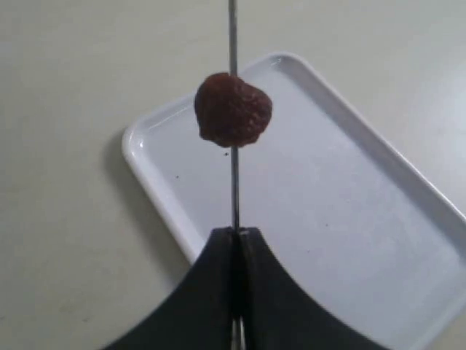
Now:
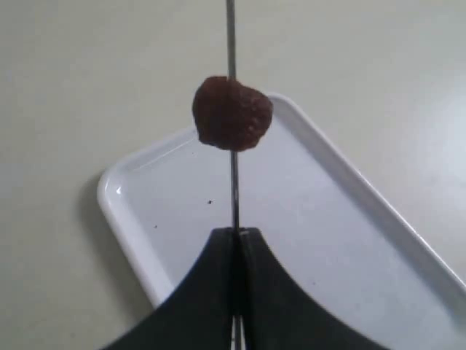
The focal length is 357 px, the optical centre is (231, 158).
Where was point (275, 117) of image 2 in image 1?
[288, 75]
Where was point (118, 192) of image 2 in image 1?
[141, 145]
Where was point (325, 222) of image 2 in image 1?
[338, 171]
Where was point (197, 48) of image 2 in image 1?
[210, 11]
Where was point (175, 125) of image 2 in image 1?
[192, 84]
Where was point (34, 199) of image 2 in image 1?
[63, 153]
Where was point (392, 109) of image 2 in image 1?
[403, 65]
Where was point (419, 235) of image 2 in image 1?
[429, 182]
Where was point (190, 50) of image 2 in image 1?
[203, 13]
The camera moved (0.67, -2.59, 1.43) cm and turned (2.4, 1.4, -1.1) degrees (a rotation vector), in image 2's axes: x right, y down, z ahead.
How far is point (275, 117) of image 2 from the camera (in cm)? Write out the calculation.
Same point in image 1: (288, 75)
Lens distortion: small
Corrected for the turn = (288, 75) rotated by (-2.4, -1.4, 1.1) degrees = (280, 92)
Parallax in y = 92 − 117 = -25 px
Pixels from centre = 92 − 158 = -66 px
Depth = (focal length × move down − pixels from centre × move ahead) ÷ parallax = (357 × (-2.59) − (-66) × 1.43) ÷ (-25) = (-924.63 − (-94.38)) ÷ (-25) = -830.25 ÷ (-25) = 33.2 cm
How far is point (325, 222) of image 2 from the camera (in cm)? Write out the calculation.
Same point in image 1: (338, 171)
Lens distortion: small
Corrected for the turn = (338, 171) rotated by (-2.4, -1.4, 1.1) degrees = (328, 188)
Parallax in y = 188 − 222 = -34 px
Pixels from centre = 188 − 158 = 30 px
Depth = (focal length × move down − pixels from centre × move ahead) ÷ parallax = (357 × (-2.59) − 30 × 1.43) ÷ (-34) = (-924.63 − 42.9) ÷ (-34) = -967.53 ÷ (-34) = 28.5 cm
